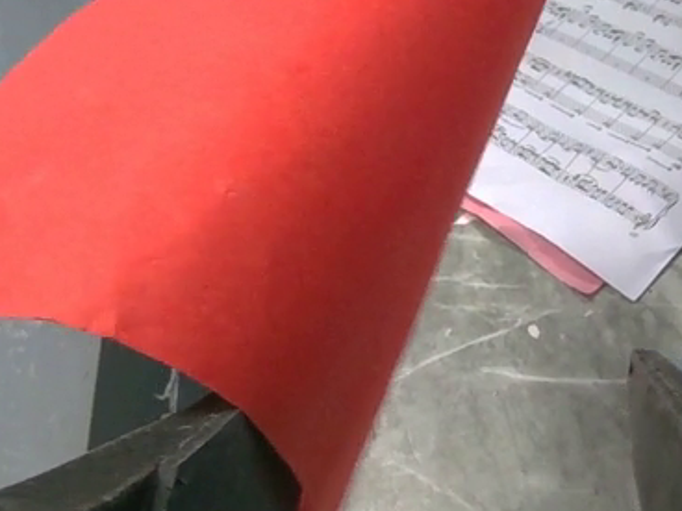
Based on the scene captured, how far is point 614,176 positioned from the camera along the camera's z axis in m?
0.42

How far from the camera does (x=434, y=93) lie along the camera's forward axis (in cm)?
15.5

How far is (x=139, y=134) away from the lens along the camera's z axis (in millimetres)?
141

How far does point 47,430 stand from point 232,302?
41.9cm

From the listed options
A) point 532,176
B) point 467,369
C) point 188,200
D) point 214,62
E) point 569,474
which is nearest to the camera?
point 188,200

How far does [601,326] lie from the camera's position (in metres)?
0.38

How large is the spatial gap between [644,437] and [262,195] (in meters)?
0.07

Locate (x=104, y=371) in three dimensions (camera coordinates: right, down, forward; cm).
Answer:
(-13.5, 6.8, 50.6)

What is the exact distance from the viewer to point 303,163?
0.443 feet

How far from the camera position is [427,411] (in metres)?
0.40

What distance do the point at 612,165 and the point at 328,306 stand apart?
334 millimetres

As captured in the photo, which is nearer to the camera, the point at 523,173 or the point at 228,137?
the point at 228,137

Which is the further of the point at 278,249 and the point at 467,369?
the point at 467,369

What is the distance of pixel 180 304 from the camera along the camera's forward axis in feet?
0.39

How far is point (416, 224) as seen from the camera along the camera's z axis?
0.15m

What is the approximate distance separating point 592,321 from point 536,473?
81 mm

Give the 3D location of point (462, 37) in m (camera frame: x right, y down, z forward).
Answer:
(0.025, -0.045, 0.167)

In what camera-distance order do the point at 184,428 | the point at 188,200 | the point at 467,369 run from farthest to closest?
the point at 467,369 > the point at 188,200 > the point at 184,428

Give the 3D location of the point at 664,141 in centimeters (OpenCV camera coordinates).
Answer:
(17.7, -6.3, 41.9)

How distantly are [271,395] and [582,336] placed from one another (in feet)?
0.96

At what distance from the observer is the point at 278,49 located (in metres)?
0.15

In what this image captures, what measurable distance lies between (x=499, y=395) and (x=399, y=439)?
5.4cm

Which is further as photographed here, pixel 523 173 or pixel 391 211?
pixel 523 173
